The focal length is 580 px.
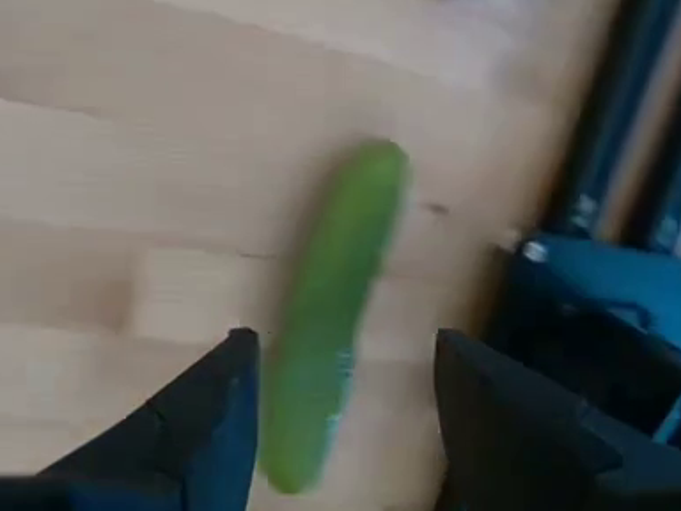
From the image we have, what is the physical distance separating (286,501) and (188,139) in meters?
0.20

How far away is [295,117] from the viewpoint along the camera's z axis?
0.802 feet

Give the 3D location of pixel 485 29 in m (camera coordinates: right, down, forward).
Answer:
(0.063, -0.100, 0.258)

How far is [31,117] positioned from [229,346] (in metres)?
0.18

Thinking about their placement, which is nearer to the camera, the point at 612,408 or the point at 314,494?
the point at 612,408

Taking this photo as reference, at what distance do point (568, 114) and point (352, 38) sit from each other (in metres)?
0.12

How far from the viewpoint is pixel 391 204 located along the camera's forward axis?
0.781 feet

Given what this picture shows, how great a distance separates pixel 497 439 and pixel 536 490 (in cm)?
1.0

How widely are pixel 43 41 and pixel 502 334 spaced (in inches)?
9.47

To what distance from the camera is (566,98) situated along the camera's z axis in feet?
0.92

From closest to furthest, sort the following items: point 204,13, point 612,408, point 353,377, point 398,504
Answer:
point 204,13, point 612,408, point 353,377, point 398,504

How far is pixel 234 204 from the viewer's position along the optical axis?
249 millimetres

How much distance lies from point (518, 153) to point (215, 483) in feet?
0.83

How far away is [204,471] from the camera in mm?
60

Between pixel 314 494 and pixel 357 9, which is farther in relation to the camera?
pixel 314 494

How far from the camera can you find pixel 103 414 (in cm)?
26.2

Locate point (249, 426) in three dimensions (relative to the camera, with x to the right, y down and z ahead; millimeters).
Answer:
(-14, 26, 85)

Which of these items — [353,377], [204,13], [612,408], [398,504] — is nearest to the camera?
[204,13]

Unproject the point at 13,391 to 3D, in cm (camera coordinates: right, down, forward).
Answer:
(-14.8, 6.1, 24.6)

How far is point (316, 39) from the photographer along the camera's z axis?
0.775 ft

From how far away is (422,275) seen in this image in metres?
0.29

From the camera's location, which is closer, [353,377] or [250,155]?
[250,155]

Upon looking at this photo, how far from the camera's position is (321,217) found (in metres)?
0.26
